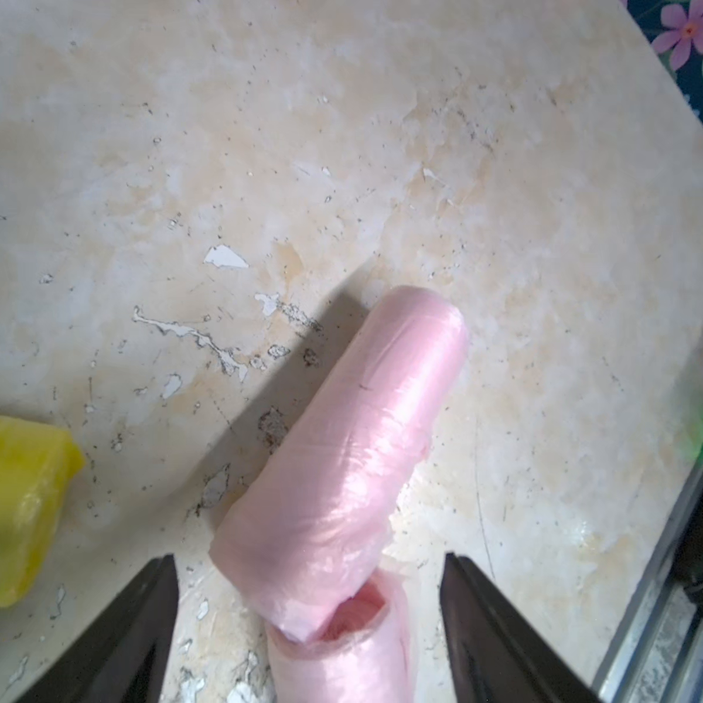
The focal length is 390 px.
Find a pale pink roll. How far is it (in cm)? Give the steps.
Position in the image: (302, 538)
Edges: (253, 608), (461, 316)
Apparent size = √((461 - 253)² + (608 - 316)²) = 359 px
Physical size ≈ 13.5 cm
Distance from the camera = focal length · physical size / apparent size = 390 · 13.5 / 359 = 14.7 cm
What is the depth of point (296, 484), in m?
0.144
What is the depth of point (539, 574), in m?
0.224
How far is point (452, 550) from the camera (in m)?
0.207
